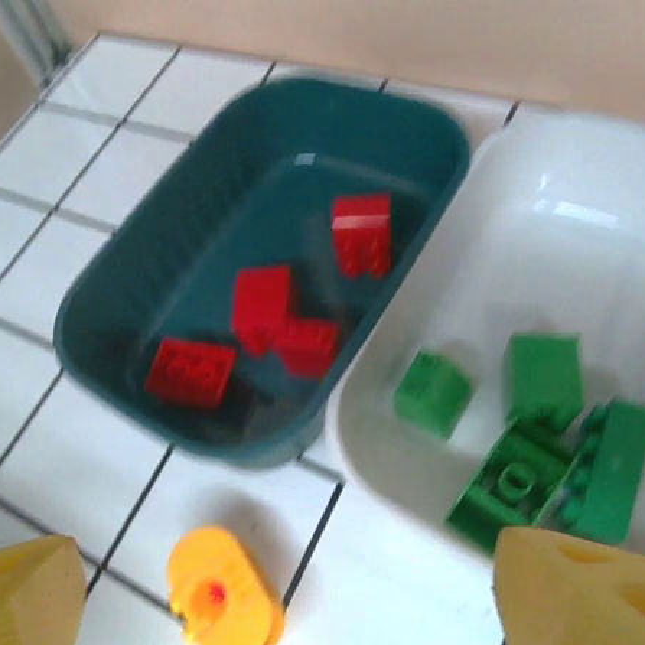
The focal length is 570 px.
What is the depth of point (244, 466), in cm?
30.0
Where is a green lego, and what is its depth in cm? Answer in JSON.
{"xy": [435, 390], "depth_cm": 28.8}
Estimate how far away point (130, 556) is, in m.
0.313
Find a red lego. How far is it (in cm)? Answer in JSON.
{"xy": [191, 371], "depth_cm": 32.9}
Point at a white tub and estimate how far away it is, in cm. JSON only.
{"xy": [588, 224], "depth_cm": 33.8}
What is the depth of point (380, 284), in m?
0.352
